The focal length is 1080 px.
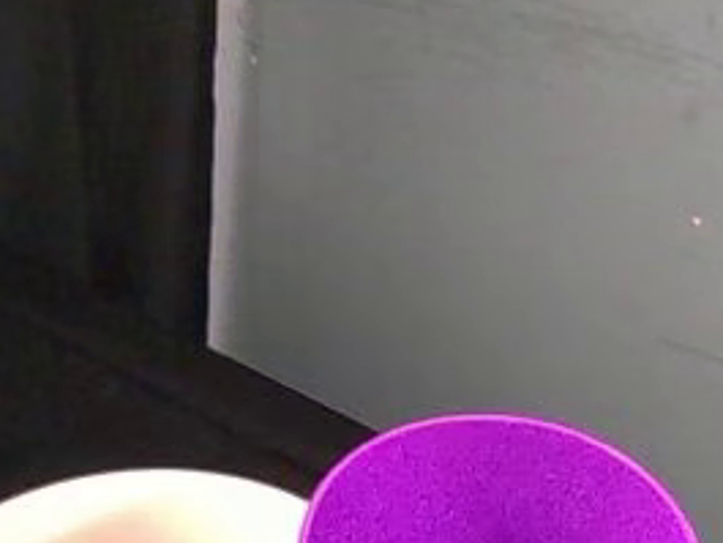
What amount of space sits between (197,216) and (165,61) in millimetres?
156

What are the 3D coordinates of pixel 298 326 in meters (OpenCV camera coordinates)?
(-0.057, 0.050, 1.003)

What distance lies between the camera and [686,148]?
2.309 ft

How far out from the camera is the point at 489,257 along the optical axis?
83.6 cm

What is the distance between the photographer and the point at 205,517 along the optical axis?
0.34m

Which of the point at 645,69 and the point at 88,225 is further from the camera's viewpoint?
the point at 88,225

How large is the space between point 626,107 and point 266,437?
0.36m

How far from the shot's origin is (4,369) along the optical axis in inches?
21.60

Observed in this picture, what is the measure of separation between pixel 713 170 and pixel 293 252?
408mm

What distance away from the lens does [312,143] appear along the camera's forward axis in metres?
0.92

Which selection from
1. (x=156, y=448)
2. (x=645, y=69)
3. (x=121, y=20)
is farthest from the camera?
(x=121, y=20)

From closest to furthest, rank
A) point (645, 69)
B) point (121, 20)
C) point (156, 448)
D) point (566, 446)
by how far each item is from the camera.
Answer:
point (566, 446) < point (156, 448) < point (645, 69) < point (121, 20)

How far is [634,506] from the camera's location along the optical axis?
0.15m

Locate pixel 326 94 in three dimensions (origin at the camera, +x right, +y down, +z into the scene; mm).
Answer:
(-29, -148, 896)

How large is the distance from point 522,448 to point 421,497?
1.6cm

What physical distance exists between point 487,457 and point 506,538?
1.4 cm

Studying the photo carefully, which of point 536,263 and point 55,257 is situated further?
point 55,257

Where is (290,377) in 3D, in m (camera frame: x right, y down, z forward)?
(-0.066, 0.100, 1.031)

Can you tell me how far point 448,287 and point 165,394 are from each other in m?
0.38

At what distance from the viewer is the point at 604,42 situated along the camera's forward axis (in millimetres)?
720

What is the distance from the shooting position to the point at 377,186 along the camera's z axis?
2.919 ft

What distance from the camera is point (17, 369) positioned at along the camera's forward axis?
0.55 m

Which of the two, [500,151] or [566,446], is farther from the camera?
[500,151]
